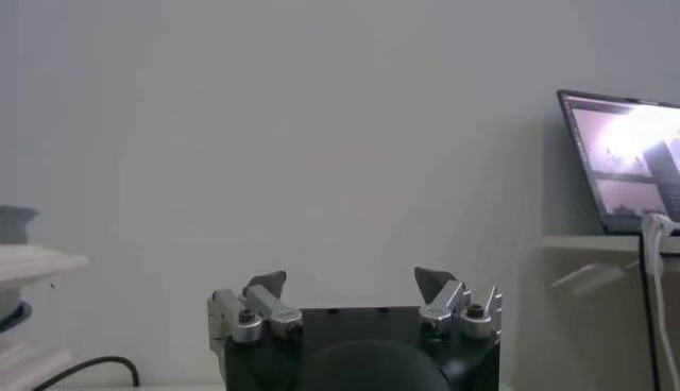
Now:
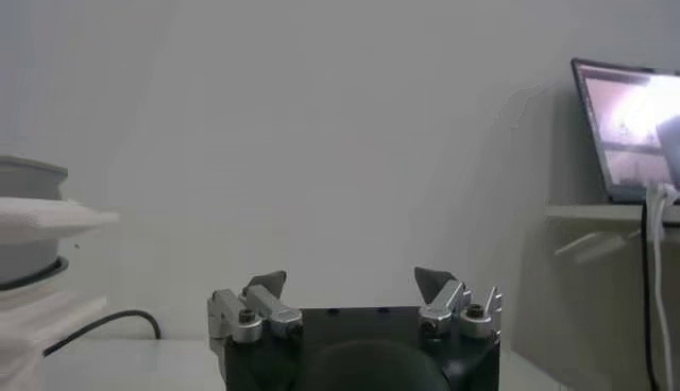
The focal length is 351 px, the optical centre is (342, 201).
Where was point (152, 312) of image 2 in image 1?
[131, 356]
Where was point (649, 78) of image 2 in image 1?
[634, 108]
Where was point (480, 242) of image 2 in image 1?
[476, 275]
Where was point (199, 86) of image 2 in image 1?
[187, 120]
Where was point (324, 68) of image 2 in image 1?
[313, 101]
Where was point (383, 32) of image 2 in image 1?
[371, 66]
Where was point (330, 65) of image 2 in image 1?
[319, 98]
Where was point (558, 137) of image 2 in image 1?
[549, 167]
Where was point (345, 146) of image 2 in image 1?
[335, 178]
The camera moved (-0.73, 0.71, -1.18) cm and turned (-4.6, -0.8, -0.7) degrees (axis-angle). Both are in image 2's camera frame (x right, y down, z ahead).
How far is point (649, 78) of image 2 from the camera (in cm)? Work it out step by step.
In image 1: (634, 108)
Lens distortion: small
With the camera's turn undone = (634, 108) rotated by (4.6, 0.8, 0.7) degrees = (651, 80)
Shift in x = 651 - 649 = 2 px, too small to triangulate
Depth by eye ≈ 58.2 cm
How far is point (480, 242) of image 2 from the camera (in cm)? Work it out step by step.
In image 1: (476, 275)
Lens distortion: small
With the camera's turn undone = (476, 275) rotated by (4.6, 0.8, 0.7) degrees = (479, 248)
Shift in y = 248 - 242 = 6 px, too small to triangulate
Depth by eye ≈ 57.3 cm
